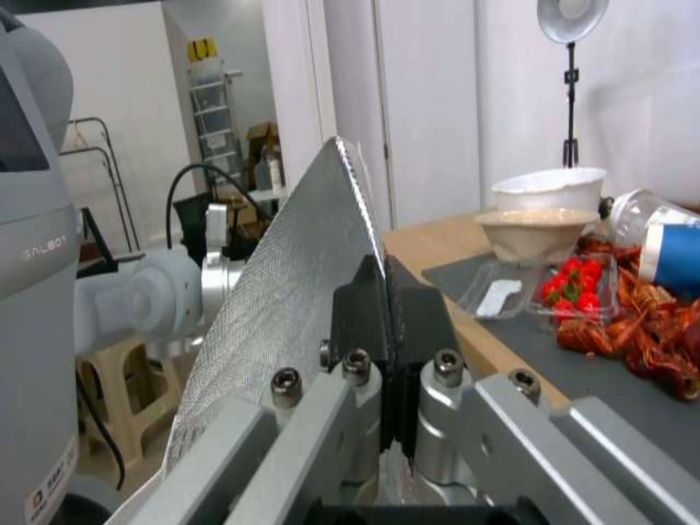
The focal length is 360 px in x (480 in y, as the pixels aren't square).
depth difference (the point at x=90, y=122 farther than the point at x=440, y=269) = 1933mm
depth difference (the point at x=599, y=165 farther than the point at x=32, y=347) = 706mm
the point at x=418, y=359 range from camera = 94mm
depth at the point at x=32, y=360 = 245mm
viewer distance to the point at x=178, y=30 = 3101mm
